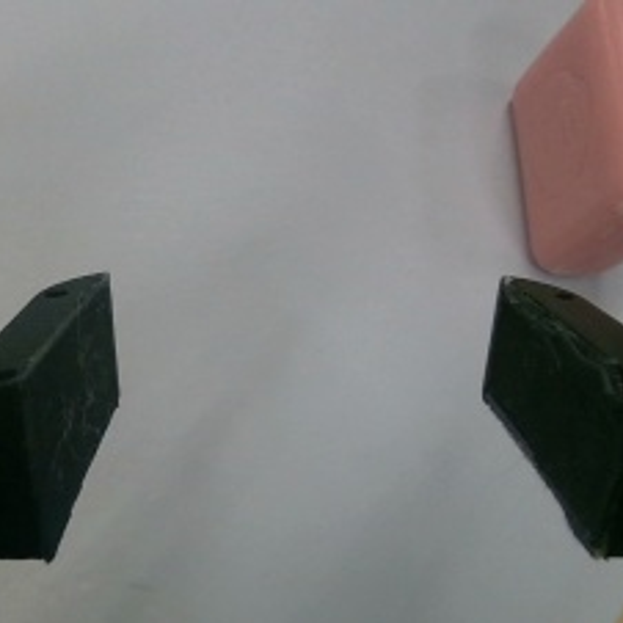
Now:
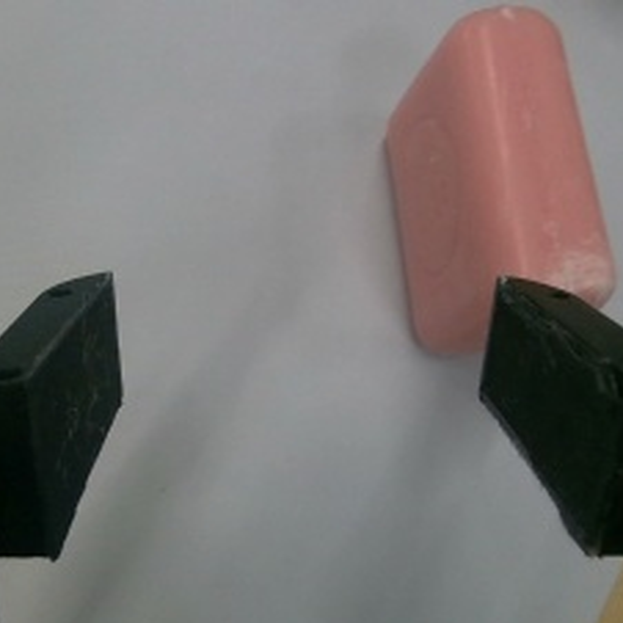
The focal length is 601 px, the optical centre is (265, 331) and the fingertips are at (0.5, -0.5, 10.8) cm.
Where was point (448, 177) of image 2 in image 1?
[578, 113]
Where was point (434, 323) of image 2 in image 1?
[551, 241]
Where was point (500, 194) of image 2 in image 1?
out of view
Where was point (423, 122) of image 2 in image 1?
[555, 75]
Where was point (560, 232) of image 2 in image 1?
out of view
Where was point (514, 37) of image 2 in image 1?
out of view
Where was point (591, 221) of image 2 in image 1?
out of view
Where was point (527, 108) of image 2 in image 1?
out of view
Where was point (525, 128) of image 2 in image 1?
out of view
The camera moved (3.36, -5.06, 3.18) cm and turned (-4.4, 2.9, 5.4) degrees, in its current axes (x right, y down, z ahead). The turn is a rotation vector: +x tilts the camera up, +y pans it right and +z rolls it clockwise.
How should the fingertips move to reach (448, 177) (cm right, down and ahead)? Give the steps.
Same point in image 1: (578, 113)
Lens distortion: small
With the camera's turn undone = (578, 113) rotated by (4.4, -2.9, -5.4) degrees = (526, 38)
Disparity in y = 38 - 177 = -139 px
Pixels from centre = 38 - 331 = -293 px
Depth = (focal length * move down - pixels from centre * move ahead) / disparity = (601 * (-5.06) - (-293) * 3.18) / (-139) = (-3041.06 - (-931.74)) / (-139) = -2109.32 / (-139) = 15.2 cm
Right of the camera = (x - centre x) * depth / focal length = (448 - 265) * 15.2 / 601 = 4.6 cm
Down from the camera = (y - centre y) * depth / focal length = (177 - 331) * 15.2 / 601 = -3.9 cm
Offset = (right, down, depth) - fingertips = (4.6, -3.9, 15.2) - (0.5, -0.5, 10.8) = (4.1, -3.4, 4.4) cm
Is that point where the fingertips would close? no
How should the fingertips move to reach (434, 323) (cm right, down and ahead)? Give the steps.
Same point in image 1: (551, 241)
Lens distortion: small
With the camera's turn undone = (551, 241) rotated by (4.4, -2.9, -5.4) degrees = (507, 171)
Disparity in y = 171 - 323 = -152 px
Pixels from centre = 171 - 331 = -160 px
Depth = (focal length * move down - pixels from centre * move ahead) / disparity = (601 * (-5.06) - (-160) * 3.18) / (-152) = (-3041.06 - (-508.8)) / (-152) = -2532.26 / (-152) = 16.7 cm
Right of the camera = (x - centre x) * depth / focal length = (434 - 265) * 16.7 / 601 = 4.7 cm
Down from the camera = (y - centre y) * depth / focal length = (323 - 331) * 16.7 / 601 = -0.2 cm
Offset = (right, down, depth) - fingertips = (4.7, -0.2, 16.7) - (0.5, -0.5, 10.8) = (4.2, 0.3, 5.9) cm
Is that point where the fingertips would close? no
